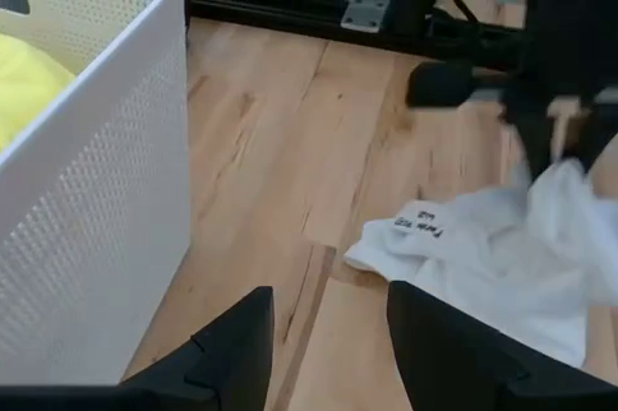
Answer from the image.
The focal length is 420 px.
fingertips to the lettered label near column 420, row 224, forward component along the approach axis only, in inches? About 9.2 inches.
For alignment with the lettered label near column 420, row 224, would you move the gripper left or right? Right.
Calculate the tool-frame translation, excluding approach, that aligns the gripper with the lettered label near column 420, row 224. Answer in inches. Right: 3.7 inches, down: 2.2 inches.
